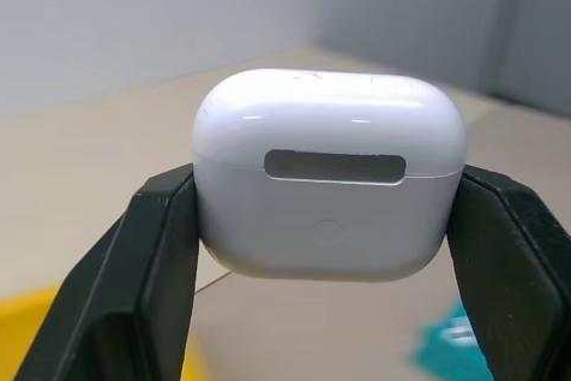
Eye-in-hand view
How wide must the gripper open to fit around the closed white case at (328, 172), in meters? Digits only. 0.05
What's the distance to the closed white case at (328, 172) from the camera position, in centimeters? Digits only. 8
